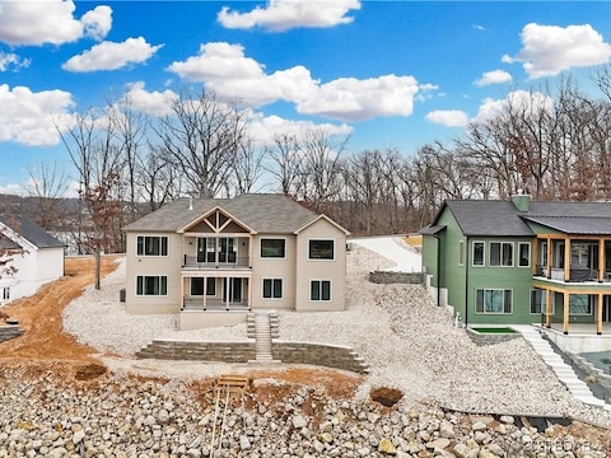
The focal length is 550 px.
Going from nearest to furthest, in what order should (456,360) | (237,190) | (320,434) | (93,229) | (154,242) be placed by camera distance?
(320,434), (456,360), (154,242), (93,229), (237,190)

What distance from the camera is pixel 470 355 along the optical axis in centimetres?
2103

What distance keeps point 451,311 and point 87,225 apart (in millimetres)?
35313

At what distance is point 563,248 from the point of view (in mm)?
24981

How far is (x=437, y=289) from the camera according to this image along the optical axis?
1081 inches

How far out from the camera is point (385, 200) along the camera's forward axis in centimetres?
6119

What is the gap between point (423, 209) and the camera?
59084mm

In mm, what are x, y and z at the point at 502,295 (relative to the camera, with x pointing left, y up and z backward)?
(-8568, -2925, -24866)

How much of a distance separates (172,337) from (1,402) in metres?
6.49

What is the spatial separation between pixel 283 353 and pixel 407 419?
5847mm

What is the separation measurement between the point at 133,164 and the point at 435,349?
107 feet

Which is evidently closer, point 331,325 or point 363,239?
point 331,325

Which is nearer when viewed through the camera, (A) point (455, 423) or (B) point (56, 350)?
(A) point (455, 423)

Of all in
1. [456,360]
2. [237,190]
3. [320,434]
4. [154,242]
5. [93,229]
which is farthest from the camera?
[237,190]

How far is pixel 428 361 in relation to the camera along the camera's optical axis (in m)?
20.8

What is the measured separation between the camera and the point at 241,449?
52.3ft

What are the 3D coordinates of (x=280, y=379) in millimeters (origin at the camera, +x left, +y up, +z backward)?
(846, -5077, -18626)

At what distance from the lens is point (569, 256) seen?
2427cm

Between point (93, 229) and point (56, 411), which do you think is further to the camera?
point (93, 229)

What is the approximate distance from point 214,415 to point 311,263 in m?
10.4

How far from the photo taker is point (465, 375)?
19.8m

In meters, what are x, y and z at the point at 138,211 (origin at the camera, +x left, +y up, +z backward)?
(14.56, 1.49, -47.32)

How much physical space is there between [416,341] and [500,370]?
3292mm
